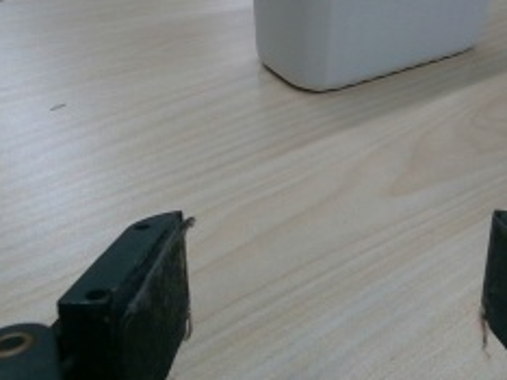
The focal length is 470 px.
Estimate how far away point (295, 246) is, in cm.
17.2
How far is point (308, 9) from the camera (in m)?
0.228
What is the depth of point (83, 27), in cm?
33.0
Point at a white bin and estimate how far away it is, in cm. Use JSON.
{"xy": [371, 9], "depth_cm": 23.8}
